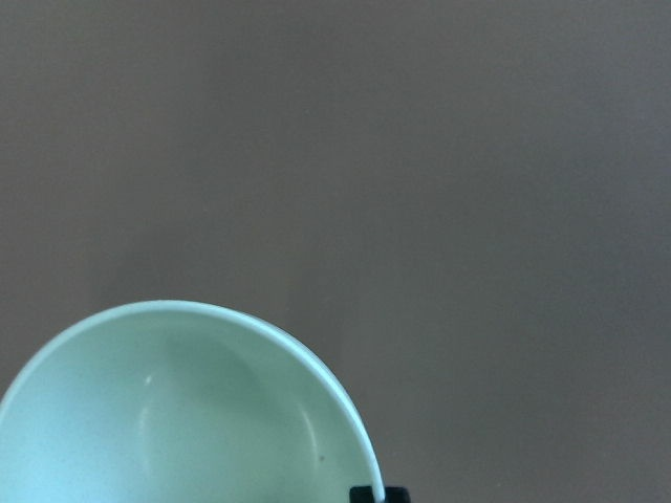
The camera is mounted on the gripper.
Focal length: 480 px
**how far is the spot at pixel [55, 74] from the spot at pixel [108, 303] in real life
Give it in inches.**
A straight line from the spot at pixel [108, 303] to the spot at pixel [55, 74] would be 5.2 in long.

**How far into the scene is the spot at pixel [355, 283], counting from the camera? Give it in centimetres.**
From the lens, the spot at pixel [355, 283] is about 22.8 cm away.

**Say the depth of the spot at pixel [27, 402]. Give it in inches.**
The spot at pixel [27, 402] lies at roughly 6.7 in from the camera.

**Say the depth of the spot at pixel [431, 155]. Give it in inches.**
The camera is separated from the spot at pixel [431, 155] by 8.6 in.

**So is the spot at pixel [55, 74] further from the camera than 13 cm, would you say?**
yes

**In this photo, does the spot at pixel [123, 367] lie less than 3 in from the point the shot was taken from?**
no

